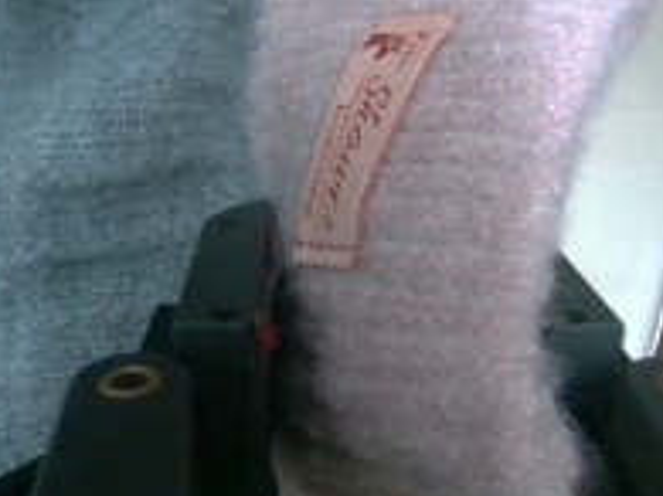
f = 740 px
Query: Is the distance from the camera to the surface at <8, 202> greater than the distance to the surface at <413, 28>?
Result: Yes
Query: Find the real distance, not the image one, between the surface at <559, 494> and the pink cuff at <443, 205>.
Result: Roughly 0.032 meters
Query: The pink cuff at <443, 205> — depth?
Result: Roughly 0.082 meters
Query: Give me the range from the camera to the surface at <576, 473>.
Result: Roughly 0.076 meters
